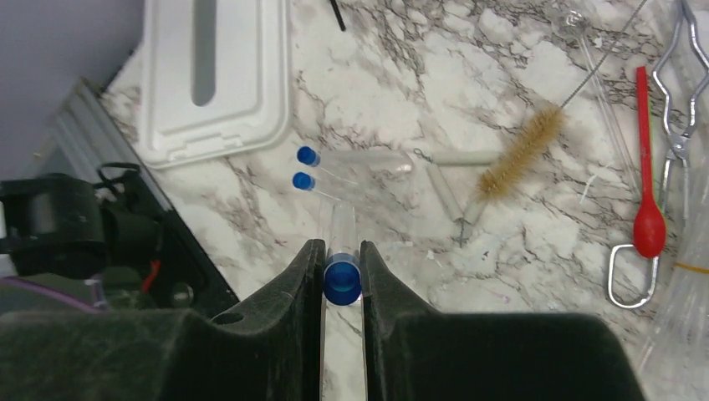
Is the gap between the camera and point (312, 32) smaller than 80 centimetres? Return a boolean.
true
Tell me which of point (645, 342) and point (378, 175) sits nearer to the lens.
point (645, 342)
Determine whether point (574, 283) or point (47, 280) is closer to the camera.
point (574, 283)
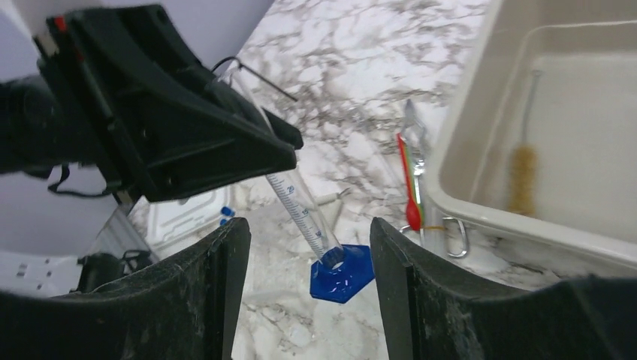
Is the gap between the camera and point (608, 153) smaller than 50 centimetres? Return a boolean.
true
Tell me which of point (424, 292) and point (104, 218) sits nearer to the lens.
point (424, 292)
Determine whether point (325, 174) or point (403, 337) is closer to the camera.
point (403, 337)
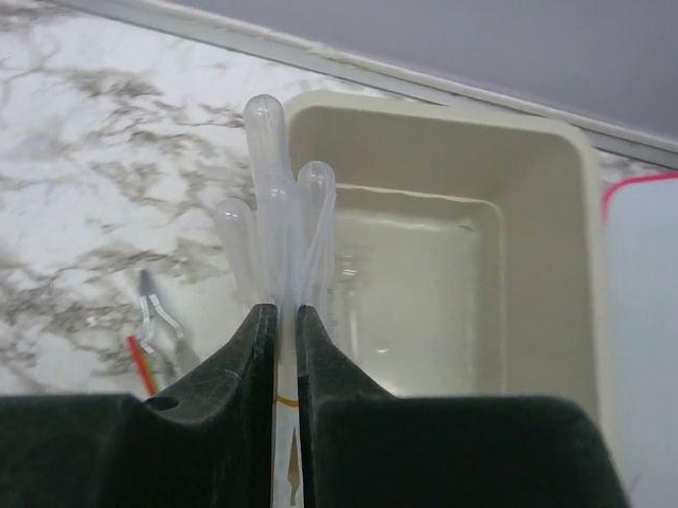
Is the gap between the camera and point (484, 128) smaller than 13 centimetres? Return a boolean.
false
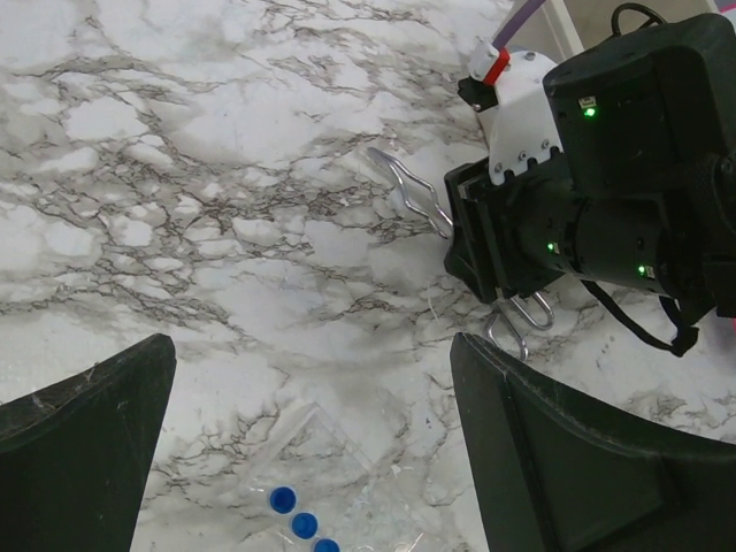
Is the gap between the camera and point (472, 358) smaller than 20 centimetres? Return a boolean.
true
